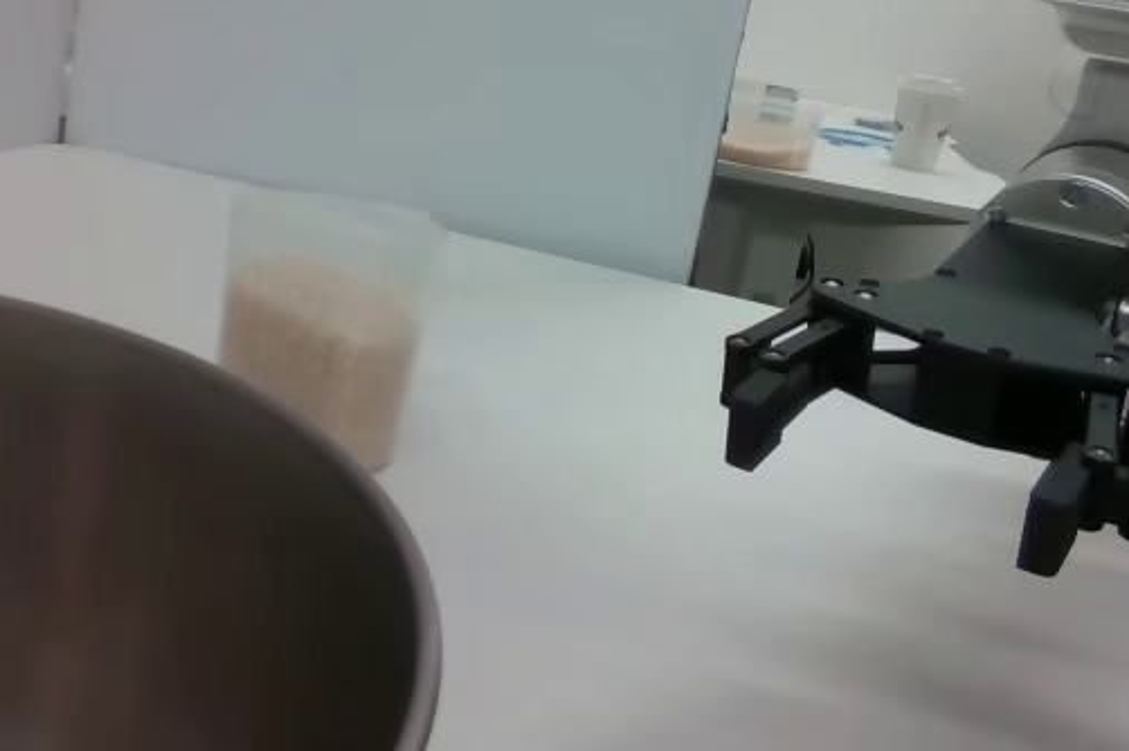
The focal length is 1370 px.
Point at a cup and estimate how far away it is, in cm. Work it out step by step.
Position in the image: (929, 100)
Edges: (896, 119), (949, 128)
Span in the image = sqrt((949 - 896)**2 + (128 - 119)**2) = 54 px
Real span ~ 6.8 cm
Distance from the camera = focal length * real span / span in the image = 1370 * 6.8 / 54 = 172.5 cm
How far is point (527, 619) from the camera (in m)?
0.361
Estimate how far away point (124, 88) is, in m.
0.838
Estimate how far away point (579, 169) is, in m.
0.779
